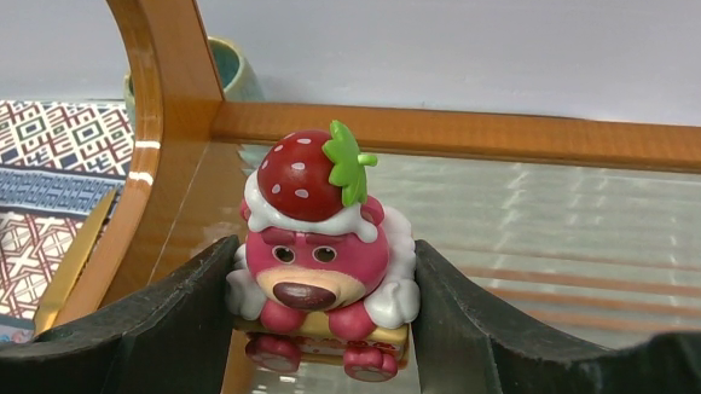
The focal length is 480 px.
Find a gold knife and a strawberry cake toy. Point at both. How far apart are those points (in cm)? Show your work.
Gold knife: pixel (64, 279), depth ~ 34.3 cm
Strawberry cake toy: pixel (324, 290), depth ~ 11.1 cm
Offset across the image ~ 20.0 cm
Depth offset = 34.3 - 11.1 = 23.2 cm
Straight-line distance = sqrt(offset across the image**2 + depth offset**2) = sqrt(20.0**2 + 23.2**2) = 30.6 cm
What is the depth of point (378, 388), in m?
0.28
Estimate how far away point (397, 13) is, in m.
0.38
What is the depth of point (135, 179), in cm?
16.3
